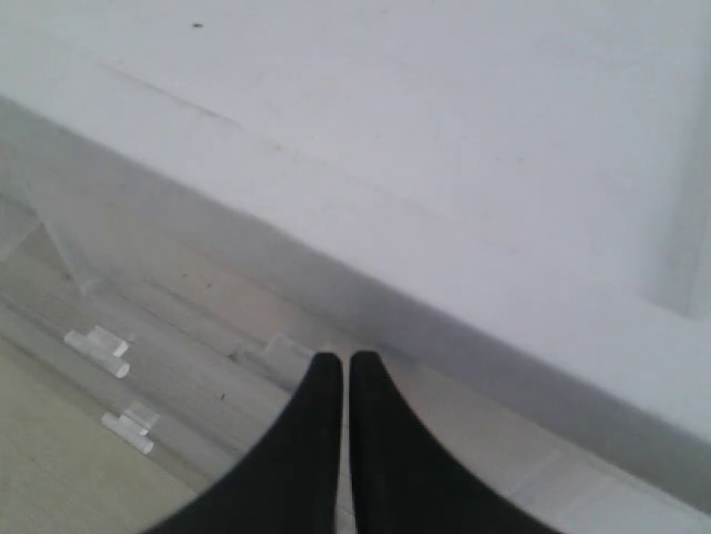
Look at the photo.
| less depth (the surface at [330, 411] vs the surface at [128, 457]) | The surface at [330, 411]. |
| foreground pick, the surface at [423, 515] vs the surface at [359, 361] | The surface at [423, 515]. |
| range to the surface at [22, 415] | 11.8 inches. |
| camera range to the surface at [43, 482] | 11.1 inches. |
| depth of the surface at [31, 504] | 10.9 inches. |
